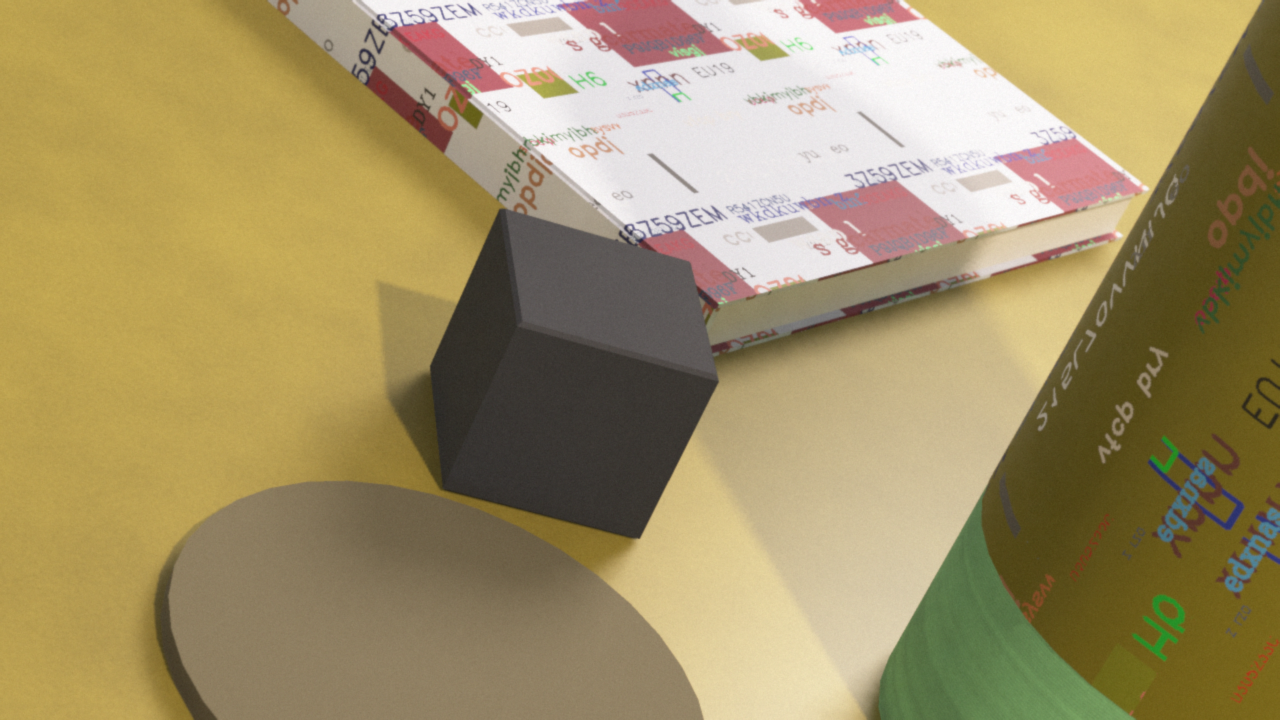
Prompt: Looking at this photo, what's the depth of pixel <656, 82>?
Response: 65.1 cm

Prompt: Kindly provide the distance between pixel <832, 346> and the block at <570, 375>.
Response: 11.6 cm

Prompt: Given the block at <570, 375> and pixel <640, 117>, return the one farther from the camera.
Response: pixel <640, 117>

Prompt: Please report the distance between the lens and pixel <1200, 401>.
Response: 45.8 cm

Prompt: Which is nearer to us in this shot, pixel <503, 676> or pixel <832, 346>?
Response: pixel <503, 676>

Prompt: Depth reading at pixel <1012, 581>?
Response: 49.0 cm

Prompt: What distance separates pixel <749, 501> from the camera?
Response: 56.0 cm

